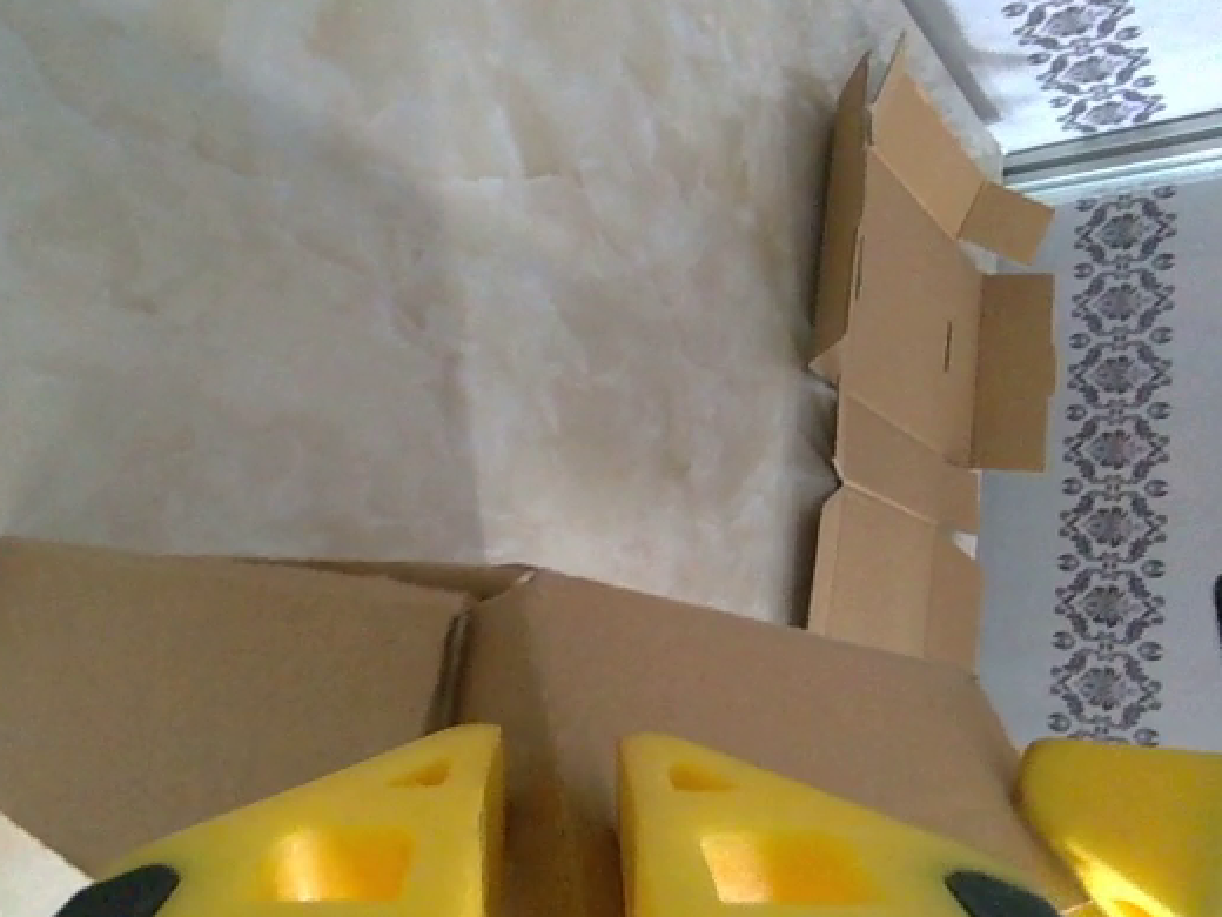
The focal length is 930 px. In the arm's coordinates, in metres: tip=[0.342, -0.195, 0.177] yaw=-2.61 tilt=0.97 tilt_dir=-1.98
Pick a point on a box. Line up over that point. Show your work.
Box: pixel (151, 694)
Where the gripper would land: (347, 718)
Gap right in the image ≈ 0.001 m
Gap up in the image ≈ -0.005 m, after correcting for the viewing angle (in raw pixels, the point is above the landing spot)
Image right, in the arm's axes = (cos(yaw), sin(yaw)) = (cos(-2.61), sin(-2.61)) = (-0.862, -0.507)
Image up, in the arm's axes = (-sin(yaw), cos(yaw)) = (0.507, -0.862)
Move = gap right * image right + gap up * image up = 0.001 * (-0.862, -0.507) + (-0.005) * (0.507, -0.862) = (-0.003, 0.004) m
Target = tip + move = (0.342, -0.195) + (-0.003, 0.004) = (0.339, -0.191) m
Length of the move = sqrt((-0.003)^2 + 0.004^2) = 0.005 m
Lined up before moving (within 0.02 m)? 0.005 < 0.02, so yes
